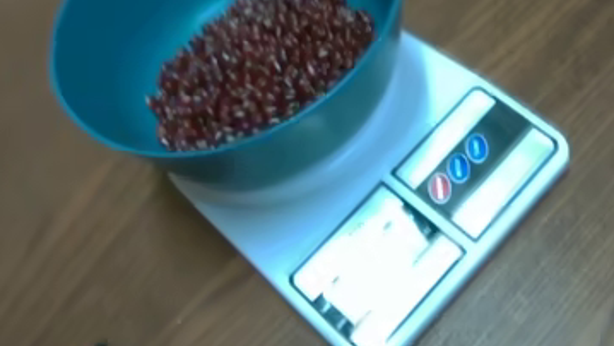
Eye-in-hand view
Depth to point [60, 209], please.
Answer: It's 0.363m away.
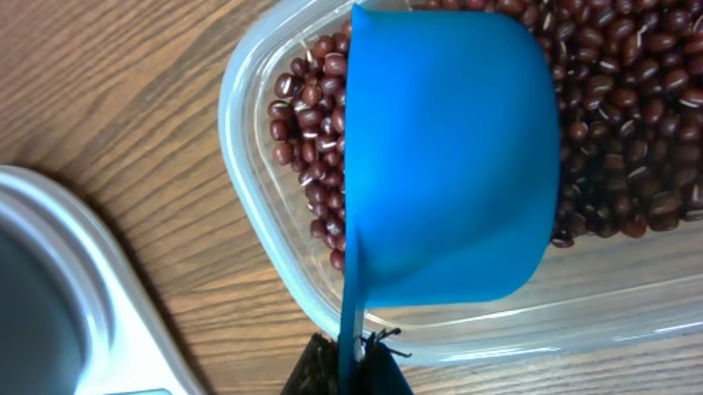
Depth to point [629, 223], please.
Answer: It's 0.138m away.
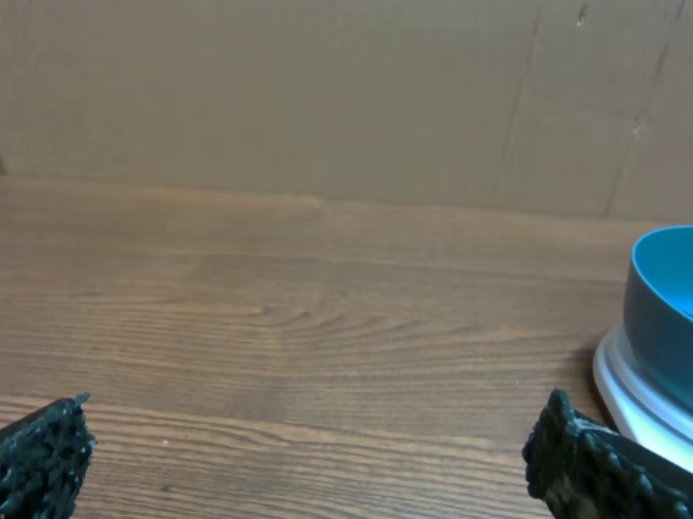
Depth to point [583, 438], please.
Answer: It's 0.084m away.
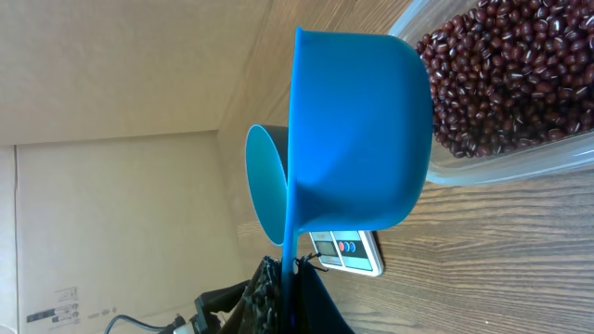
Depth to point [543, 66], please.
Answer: It's 0.163m away.
